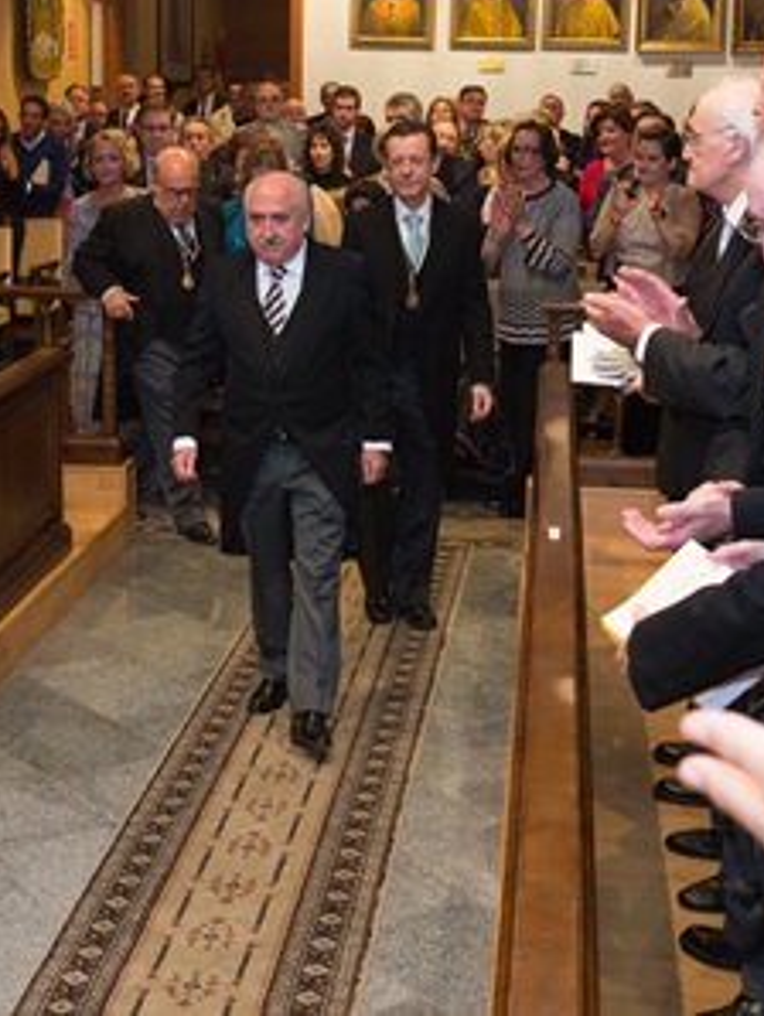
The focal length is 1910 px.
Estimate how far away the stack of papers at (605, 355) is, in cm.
534.4
